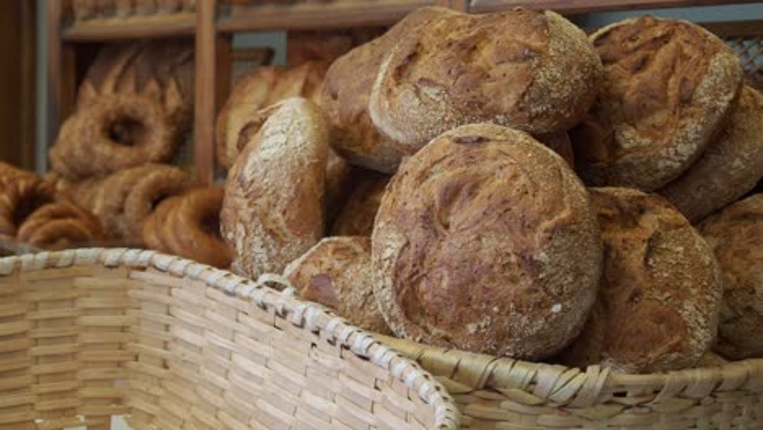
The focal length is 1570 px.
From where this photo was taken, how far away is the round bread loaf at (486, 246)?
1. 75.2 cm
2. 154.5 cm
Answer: 2
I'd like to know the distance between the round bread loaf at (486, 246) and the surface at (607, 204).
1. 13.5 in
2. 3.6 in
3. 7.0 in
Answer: 3
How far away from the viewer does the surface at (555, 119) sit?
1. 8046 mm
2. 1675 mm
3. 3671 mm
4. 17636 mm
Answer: 2
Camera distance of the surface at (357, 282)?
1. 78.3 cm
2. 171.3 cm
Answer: 2
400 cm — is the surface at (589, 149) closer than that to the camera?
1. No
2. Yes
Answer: 2
